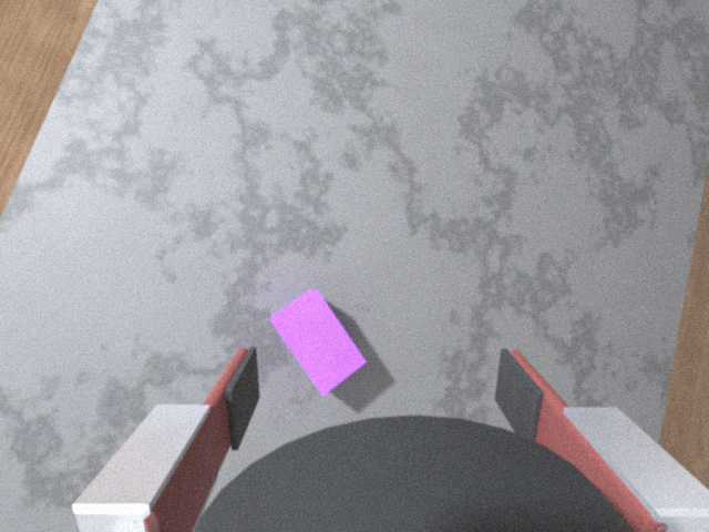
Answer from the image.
sensor-to-block located at (317, 340) distance: 22.6 cm
the point at (60, 205)-to-point at (680, 417) depth gap: 95.1 cm
the point at (671, 298) distance to camera: 36.2 cm
farther item, the point at (163, 202) vs the point at (449, 215): the point at (449, 215)
the point at (270, 79) camera distance: 26.2 cm
